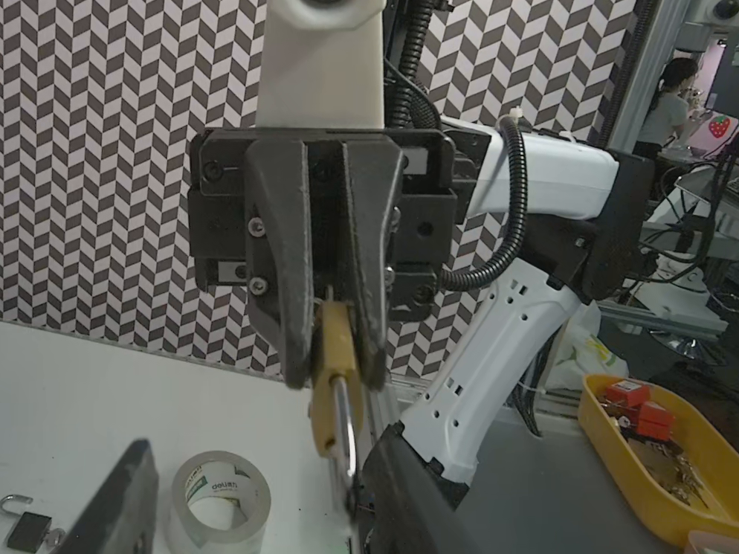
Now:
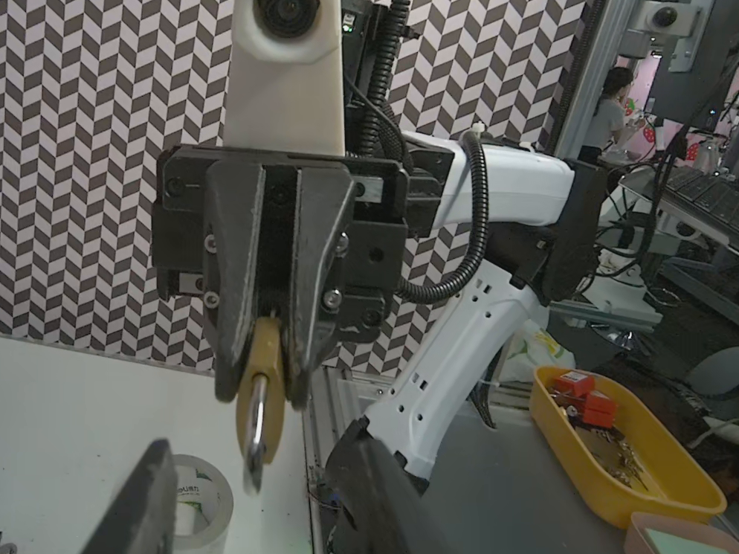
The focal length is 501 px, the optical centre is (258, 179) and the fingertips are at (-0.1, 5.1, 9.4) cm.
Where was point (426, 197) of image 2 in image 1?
[462, 179]
